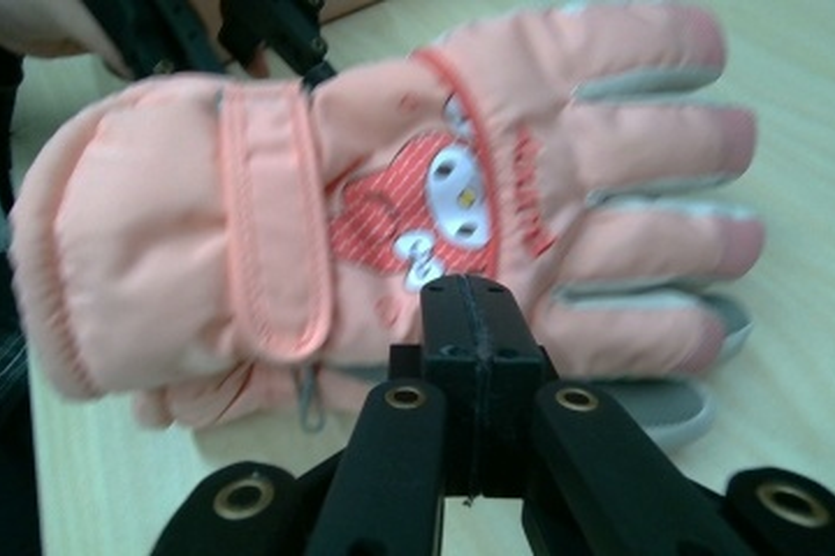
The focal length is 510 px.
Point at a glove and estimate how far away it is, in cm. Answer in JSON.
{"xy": [302, 221], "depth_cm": 9.7}
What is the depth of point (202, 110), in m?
0.120
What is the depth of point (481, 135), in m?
0.127
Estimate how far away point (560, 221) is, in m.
0.121
